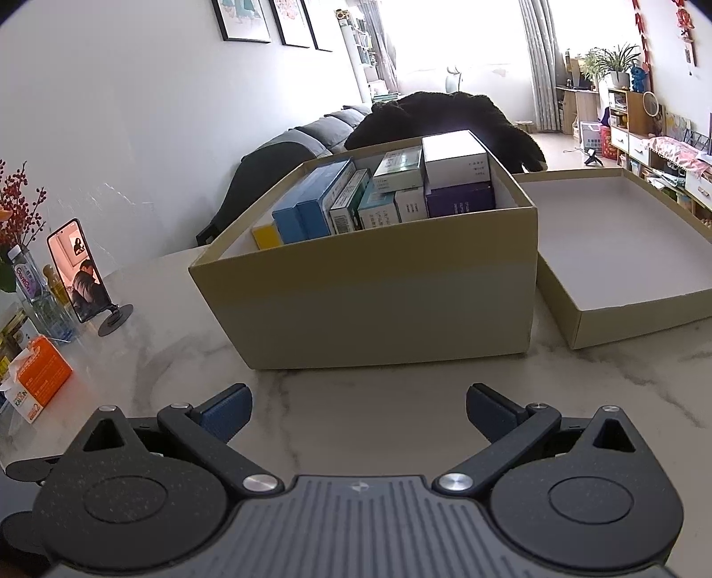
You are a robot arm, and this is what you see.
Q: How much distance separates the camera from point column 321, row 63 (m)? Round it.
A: The camera is 2.28 m from point column 321, row 63.
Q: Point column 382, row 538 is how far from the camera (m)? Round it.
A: Close to 0.04 m.
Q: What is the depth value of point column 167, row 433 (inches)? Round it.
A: I'd estimate 3 in.
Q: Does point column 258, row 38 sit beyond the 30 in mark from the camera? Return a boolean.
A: True
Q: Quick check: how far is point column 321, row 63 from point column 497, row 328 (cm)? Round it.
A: Roughly 296 cm in a straight line.
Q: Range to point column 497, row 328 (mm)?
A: It's roughly 215 mm from the lens.
